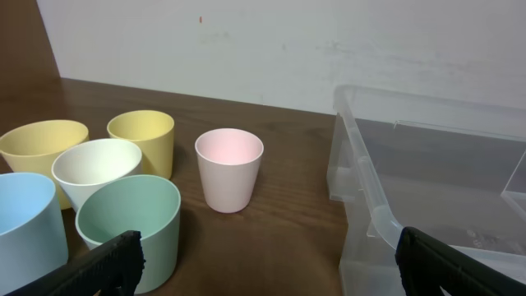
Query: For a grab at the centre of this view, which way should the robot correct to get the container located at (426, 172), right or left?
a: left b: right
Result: b
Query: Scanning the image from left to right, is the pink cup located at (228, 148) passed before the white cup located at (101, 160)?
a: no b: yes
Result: a
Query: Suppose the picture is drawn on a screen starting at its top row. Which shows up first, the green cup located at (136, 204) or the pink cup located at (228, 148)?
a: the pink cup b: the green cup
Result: a
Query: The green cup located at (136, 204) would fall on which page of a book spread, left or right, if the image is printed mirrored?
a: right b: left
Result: a
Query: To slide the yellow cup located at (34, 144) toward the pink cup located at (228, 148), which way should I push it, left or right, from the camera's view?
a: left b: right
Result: b
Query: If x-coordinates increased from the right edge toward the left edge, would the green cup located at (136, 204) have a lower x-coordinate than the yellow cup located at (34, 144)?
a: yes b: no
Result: a
